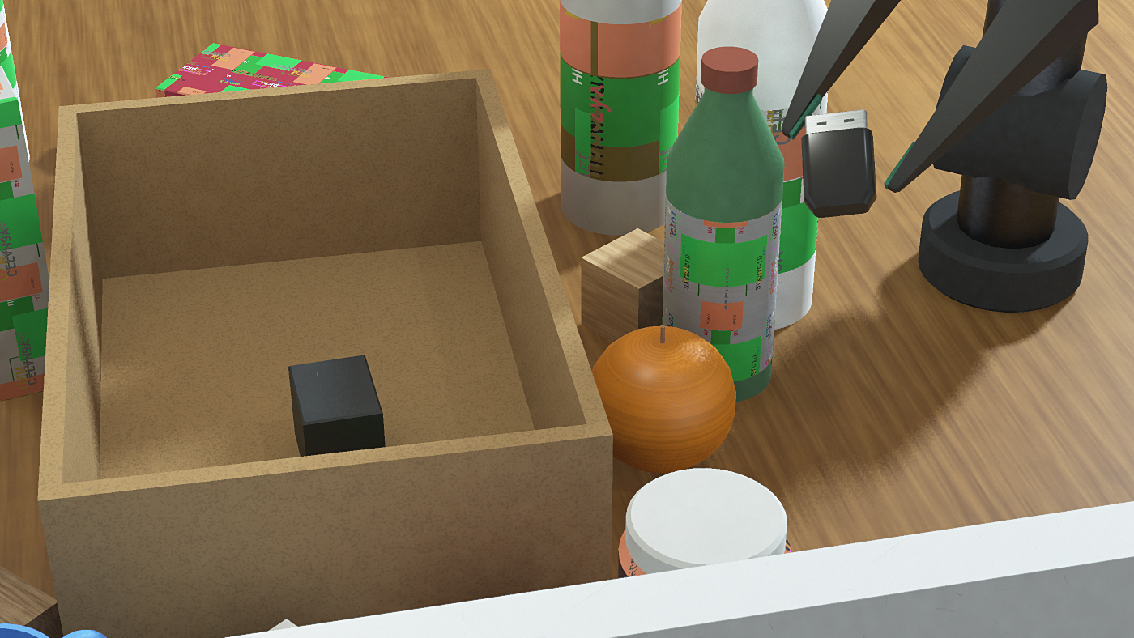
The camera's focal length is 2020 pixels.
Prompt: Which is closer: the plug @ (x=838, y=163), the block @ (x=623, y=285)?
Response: the plug

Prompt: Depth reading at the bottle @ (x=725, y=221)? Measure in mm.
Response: 1088 millimetres

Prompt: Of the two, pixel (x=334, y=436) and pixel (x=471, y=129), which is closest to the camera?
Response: pixel (x=334, y=436)

